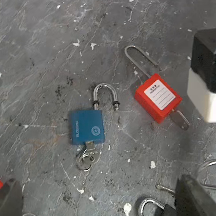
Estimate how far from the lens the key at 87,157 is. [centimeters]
About 30.3 centimeters from the camera.
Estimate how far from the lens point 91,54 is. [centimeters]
About 35.8 centimeters from the camera.
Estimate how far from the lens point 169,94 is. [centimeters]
About 32.2 centimeters from the camera.
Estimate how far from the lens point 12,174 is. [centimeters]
About 29.2 centimeters from the camera.
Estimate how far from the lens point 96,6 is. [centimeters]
About 39.4 centimeters from the camera.
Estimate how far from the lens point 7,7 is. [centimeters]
About 37.5 centimeters from the camera.
